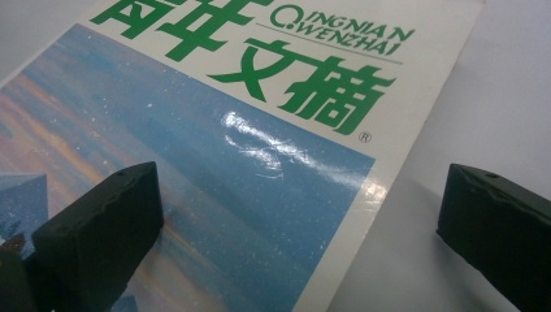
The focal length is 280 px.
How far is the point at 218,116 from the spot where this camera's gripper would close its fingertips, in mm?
39

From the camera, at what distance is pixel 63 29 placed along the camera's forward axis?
0.583 feet

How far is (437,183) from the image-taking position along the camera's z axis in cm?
10.0

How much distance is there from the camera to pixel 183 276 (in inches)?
3.47

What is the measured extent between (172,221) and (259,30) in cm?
10.3

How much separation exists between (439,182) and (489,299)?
39mm

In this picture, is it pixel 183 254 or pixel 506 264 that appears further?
pixel 183 254

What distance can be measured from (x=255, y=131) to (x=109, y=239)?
0.058m

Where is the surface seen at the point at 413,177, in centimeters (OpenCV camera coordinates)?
(5.0, 0.8, 10.2)

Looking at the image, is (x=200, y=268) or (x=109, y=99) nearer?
(x=200, y=268)

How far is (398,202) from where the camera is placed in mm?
99

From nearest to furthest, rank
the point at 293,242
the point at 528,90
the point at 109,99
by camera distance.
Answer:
1. the point at 293,242
2. the point at 528,90
3. the point at 109,99

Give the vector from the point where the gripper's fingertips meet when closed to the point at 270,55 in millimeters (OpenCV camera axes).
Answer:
(-11, -53, 19)

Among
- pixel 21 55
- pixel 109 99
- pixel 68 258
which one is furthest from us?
pixel 21 55

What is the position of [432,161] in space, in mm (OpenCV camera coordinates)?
(58, 2, 104)

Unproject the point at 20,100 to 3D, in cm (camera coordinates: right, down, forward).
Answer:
(-13.8, -3.0, 15.2)

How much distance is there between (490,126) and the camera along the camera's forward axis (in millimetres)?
106

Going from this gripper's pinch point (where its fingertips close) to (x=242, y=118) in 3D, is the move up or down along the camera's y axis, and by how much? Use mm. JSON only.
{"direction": "up", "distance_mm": 21}

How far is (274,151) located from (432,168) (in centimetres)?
5.8

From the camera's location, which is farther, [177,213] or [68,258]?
[177,213]

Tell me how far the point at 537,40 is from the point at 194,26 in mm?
163

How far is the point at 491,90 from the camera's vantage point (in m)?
0.112

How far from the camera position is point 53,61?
0.164m

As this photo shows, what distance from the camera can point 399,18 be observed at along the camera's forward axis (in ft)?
0.423

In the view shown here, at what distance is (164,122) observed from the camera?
0.118 meters

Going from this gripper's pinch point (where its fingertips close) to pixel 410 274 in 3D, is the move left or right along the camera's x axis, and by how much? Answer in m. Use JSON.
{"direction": "right", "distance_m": 0.034}

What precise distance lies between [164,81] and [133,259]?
8.9cm
